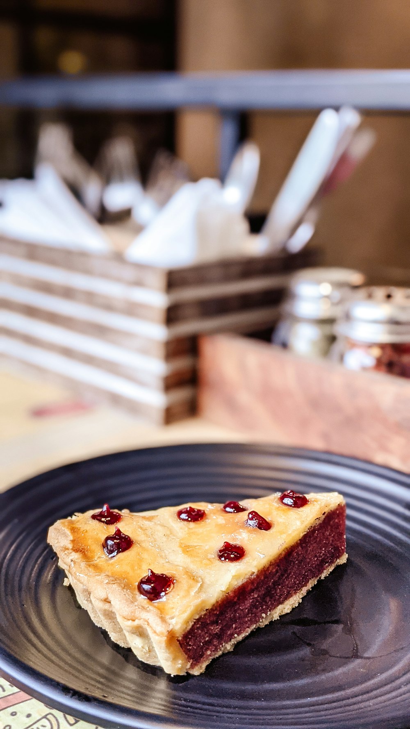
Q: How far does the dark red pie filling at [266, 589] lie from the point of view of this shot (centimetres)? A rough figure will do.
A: Roughly 46 cm.
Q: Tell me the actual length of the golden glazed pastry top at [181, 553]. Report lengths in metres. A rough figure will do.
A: Roughly 0.12 m.
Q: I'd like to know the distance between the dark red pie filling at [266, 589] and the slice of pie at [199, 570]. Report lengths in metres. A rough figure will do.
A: Roughly 0.03 m.
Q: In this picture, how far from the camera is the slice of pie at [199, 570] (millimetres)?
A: Roughly 447 mm.
